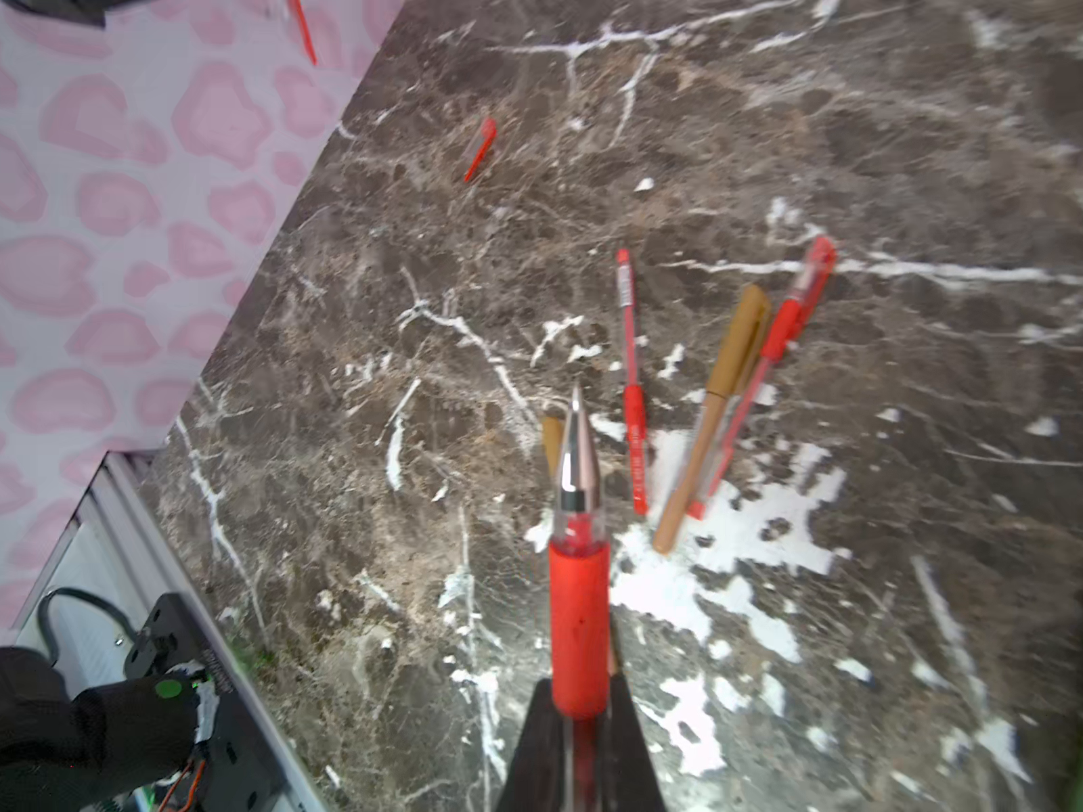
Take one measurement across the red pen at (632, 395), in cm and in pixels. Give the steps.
Actual size ≈ 15.1 cm
Opposite edges: (620, 248), (643, 515)
Size in the image = √((643 - 620)² + (515 - 248)²) = 268 px
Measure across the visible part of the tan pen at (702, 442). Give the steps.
Actual size ≈ 13.6 cm
Opposite edges: (660, 551), (762, 290)
Size in the image = √((762 - 660)² + (551 - 290)²) = 280 px
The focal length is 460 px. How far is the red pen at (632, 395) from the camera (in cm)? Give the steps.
Depth = focal length · actual size / size in the image = 460 · 15.1 / 268 = 25.9 cm
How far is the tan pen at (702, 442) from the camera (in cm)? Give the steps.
Depth = focal length · actual size / size in the image = 460 · 13.6 / 280 = 22.3 cm
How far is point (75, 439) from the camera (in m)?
0.47
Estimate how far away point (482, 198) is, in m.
0.35
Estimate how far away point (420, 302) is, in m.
0.35
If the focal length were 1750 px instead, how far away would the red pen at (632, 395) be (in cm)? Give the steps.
Depth = focal length · actual size / size in the image = 1750 · 15.1 / 268 = 98.6 cm
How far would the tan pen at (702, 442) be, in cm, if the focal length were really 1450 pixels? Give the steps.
Depth = focal length · actual size / size in the image = 1450 · 13.6 / 280 = 70.4 cm
